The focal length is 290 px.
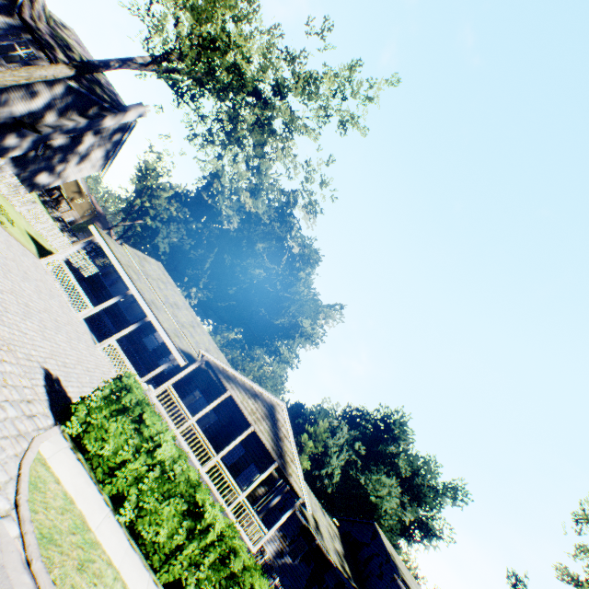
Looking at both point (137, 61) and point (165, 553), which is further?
point (137, 61)

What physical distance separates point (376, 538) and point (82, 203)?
8019cm

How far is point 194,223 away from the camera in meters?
45.8

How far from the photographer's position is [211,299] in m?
51.8

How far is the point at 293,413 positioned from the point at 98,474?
50.9 m

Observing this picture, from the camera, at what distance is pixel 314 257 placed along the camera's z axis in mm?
53938

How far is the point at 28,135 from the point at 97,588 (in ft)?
95.4

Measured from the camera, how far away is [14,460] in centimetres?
483

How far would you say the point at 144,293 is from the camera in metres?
18.8

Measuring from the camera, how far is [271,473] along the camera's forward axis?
21688mm

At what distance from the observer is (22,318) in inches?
358

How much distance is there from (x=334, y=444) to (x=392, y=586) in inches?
824

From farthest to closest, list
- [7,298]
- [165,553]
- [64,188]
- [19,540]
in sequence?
[64,188]
[7,298]
[165,553]
[19,540]

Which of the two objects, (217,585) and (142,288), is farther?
(142,288)

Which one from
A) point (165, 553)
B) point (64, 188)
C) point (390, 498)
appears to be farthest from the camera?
point (64, 188)

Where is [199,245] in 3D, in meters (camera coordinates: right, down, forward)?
(-16.68, -8.62, 51.56)

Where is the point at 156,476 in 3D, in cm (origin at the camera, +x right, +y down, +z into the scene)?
(-338, 446, 723)

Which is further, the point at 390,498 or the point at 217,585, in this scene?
the point at 390,498

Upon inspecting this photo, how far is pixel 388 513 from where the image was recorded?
3872 centimetres

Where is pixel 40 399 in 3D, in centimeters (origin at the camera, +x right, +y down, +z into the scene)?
(-603, 250, 698)

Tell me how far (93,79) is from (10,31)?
4959 mm

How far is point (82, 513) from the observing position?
18.3 feet

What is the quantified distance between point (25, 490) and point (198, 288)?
156 ft
